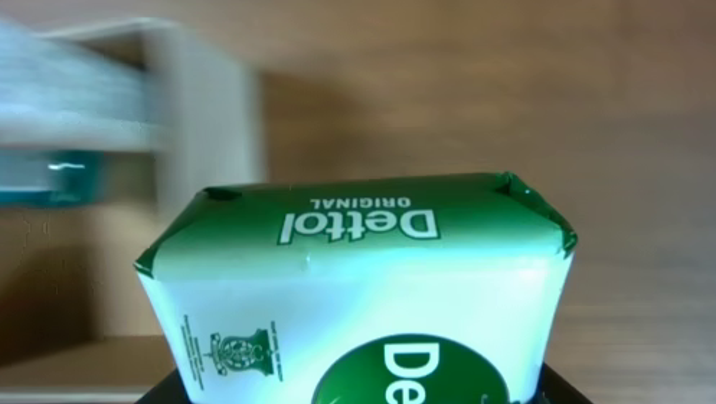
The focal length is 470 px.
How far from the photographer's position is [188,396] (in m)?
0.07

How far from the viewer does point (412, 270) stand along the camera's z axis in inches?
2.23

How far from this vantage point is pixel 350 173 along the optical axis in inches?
12.24

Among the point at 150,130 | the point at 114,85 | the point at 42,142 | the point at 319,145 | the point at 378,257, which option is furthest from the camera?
the point at 319,145

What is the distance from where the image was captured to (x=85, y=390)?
0.839 ft

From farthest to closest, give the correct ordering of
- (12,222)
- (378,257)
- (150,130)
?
1. (12,222)
2. (150,130)
3. (378,257)

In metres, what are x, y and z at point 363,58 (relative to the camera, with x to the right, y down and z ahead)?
(0.004, -0.095, 0.306)

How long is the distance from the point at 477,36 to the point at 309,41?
0.11 meters

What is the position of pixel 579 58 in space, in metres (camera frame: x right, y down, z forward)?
(0.137, -0.089, 0.279)

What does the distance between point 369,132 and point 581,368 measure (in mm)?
199

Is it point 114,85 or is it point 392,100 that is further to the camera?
point 392,100

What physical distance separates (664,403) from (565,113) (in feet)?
0.61

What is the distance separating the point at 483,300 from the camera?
0.191ft

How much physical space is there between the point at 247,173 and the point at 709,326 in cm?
30.1

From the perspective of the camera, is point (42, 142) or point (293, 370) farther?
point (42, 142)

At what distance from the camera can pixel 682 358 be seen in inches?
10.80

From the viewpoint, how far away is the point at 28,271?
0.36 metres

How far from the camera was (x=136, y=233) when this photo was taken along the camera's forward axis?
343mm

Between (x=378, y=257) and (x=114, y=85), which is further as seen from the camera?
(x=114, y=85)

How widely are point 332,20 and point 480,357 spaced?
287 millimetres

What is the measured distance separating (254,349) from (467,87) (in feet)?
0.86

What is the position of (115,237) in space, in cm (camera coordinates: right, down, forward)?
(-17.6, 2.5, 34.7)

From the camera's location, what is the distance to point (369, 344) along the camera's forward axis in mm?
62
